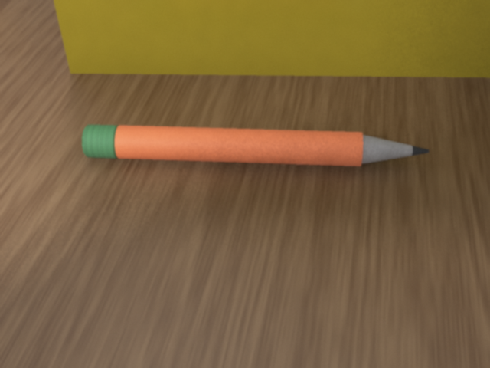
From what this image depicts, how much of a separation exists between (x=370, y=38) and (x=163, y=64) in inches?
4.11

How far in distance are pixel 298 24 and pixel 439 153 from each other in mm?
92

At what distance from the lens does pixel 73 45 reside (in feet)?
1.049

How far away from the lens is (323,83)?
12.53 inches

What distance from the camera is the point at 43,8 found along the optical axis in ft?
1.281

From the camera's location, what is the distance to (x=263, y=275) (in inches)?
8.80

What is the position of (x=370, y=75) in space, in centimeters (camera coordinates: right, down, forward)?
(6.4, -5.5, 32.2)

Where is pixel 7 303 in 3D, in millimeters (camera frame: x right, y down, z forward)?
(-81, 41, 216)

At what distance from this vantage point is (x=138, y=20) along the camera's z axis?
1.013 ft

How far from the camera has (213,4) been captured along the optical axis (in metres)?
0.301

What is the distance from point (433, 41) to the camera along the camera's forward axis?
0.307 meters

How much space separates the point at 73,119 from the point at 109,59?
0.044 m

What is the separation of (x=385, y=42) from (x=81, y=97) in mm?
152

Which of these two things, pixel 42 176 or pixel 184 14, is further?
pixel 184 14

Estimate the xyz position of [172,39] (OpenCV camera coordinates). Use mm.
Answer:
(-36, -72, 314)

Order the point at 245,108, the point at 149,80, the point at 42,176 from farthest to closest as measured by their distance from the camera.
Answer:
1. the point at 149,80
2. the point at 245,108
3. the point at 42,176

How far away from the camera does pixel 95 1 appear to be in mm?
304

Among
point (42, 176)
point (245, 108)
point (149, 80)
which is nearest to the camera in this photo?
point (42, 176)

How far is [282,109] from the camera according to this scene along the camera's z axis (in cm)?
30.1

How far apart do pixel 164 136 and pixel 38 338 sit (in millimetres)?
97

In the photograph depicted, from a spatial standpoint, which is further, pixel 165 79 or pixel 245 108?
pixel 165 79
